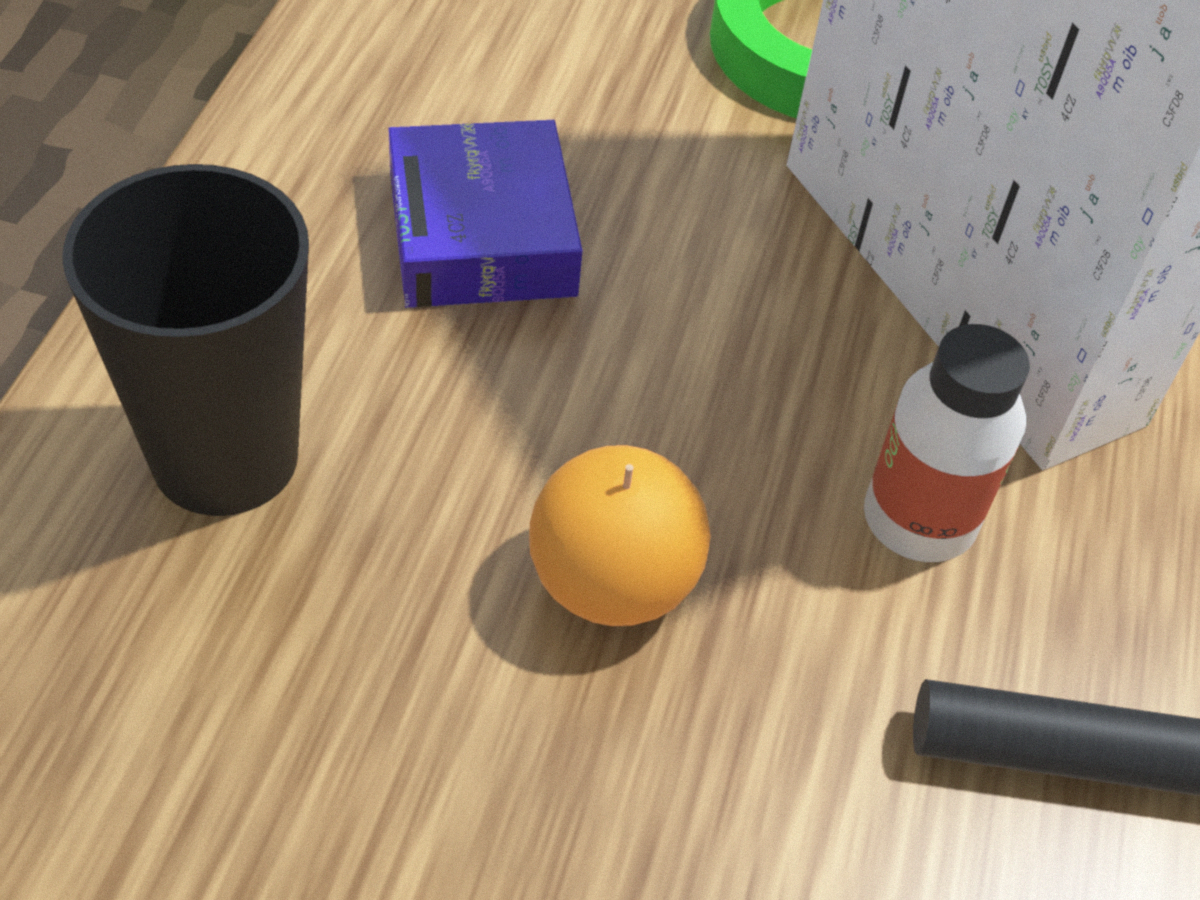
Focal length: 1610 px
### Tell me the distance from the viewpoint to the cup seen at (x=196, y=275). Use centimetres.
Approximately 55.4 centimeters.

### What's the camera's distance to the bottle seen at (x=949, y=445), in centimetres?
Approximately 53.3 centimeters.

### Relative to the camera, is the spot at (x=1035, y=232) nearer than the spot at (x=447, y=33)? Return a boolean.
True

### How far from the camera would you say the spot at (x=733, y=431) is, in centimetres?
Approximately 61.3 centimeters.

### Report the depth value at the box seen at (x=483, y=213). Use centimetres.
Approximately 63.5 centimeters.

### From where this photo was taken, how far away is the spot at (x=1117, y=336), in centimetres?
Approximately 55.4 centimeters.

